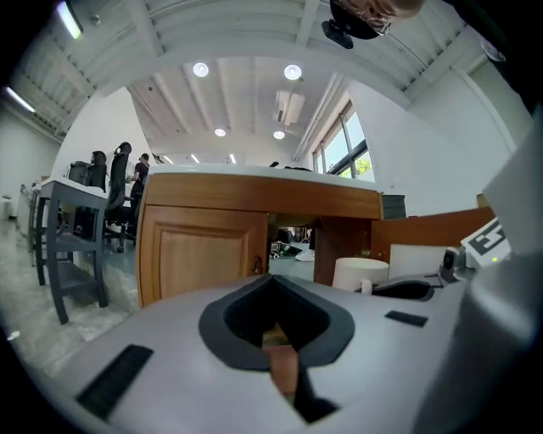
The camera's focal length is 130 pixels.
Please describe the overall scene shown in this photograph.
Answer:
The photograph shows a wide-angle view of a bright indoor space with a high ceiling, seen from a camera mounted on a gripper. Wooden cabinetry with a pale top stands in the centre, with a mug near its right side. Tall chairs and a person are visible in the background on the left, and windows are set high in the wall on the right.
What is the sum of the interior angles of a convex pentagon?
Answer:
The interior angles of a convex pentagon sum to 540 degrees.
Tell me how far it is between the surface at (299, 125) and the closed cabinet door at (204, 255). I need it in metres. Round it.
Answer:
roughly 6.5 meters
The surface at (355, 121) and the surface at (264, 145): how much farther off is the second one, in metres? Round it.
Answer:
roughly 3.6 meters
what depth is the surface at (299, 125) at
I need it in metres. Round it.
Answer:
roughly 5.0 meters
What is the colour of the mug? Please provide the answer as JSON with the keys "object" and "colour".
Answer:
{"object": "mug", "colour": "white"}
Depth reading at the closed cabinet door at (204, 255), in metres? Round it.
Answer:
roughly 0.2 meters
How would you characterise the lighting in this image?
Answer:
The scene is brightly lit by ceiling lights and by daylight from the windows.
